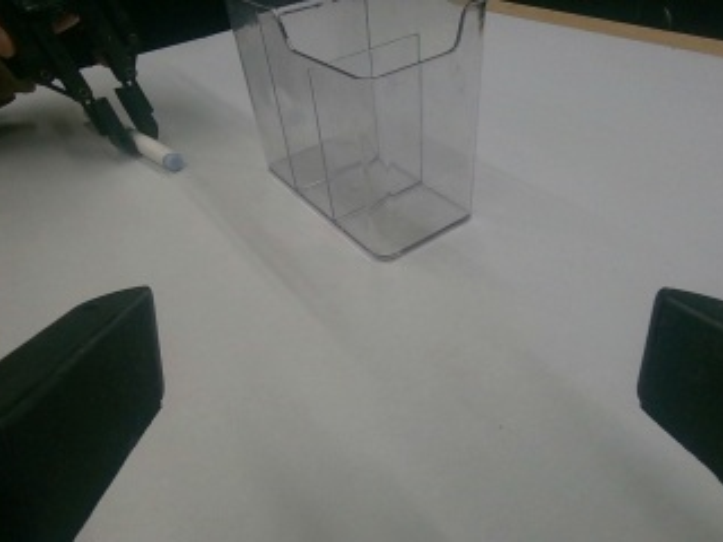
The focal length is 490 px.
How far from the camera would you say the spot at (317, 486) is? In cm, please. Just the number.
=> 15.2
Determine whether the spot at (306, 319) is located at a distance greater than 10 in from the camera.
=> No
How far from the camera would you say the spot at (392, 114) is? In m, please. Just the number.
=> 0.186
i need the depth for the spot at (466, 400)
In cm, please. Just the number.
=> 17.2
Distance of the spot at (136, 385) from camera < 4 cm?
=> No
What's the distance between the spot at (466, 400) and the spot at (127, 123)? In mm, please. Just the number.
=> 347
